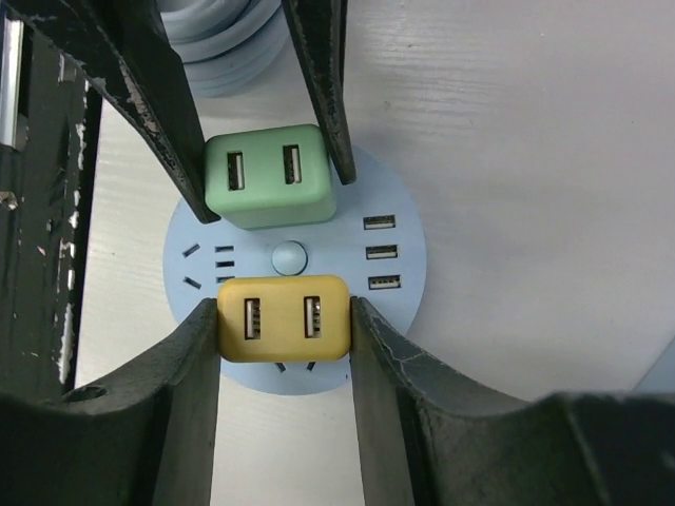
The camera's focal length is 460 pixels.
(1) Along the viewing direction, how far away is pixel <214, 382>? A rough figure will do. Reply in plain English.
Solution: Maybe 12 centimeters.
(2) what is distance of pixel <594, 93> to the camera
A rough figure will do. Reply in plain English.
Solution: About 20 centimeters.
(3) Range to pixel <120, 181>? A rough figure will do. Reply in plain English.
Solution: Estimated at 23 centimeters.
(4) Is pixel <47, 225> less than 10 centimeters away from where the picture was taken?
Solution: no
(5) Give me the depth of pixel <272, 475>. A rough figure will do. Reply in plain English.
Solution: Pixel <272, 475> sits about 23 centimeters away.
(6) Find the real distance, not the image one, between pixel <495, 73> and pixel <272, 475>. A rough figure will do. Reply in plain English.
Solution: About 22 centimeters.
